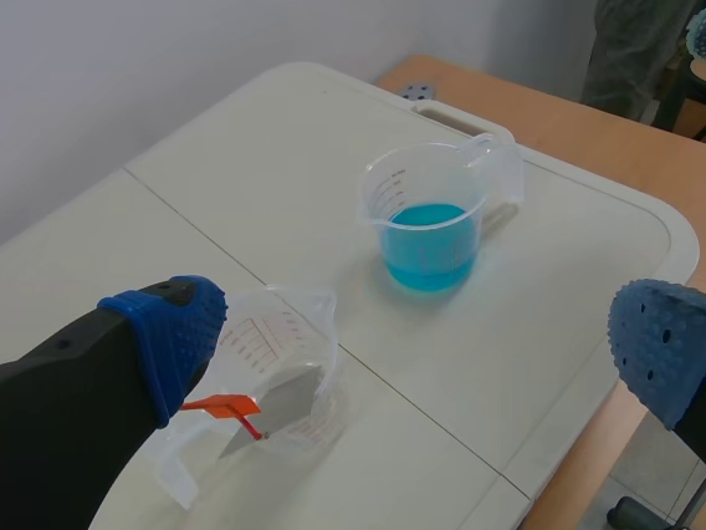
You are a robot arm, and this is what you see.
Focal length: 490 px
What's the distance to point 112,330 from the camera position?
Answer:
8.2 centimeters
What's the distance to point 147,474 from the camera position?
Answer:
34.5 centimeters
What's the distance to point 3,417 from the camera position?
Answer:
6.3 centimeters
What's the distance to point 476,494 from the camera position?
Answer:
29.2 centimeters
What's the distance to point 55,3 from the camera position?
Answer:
59.9 centimeters
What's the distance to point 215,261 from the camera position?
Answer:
47.0 centimeters
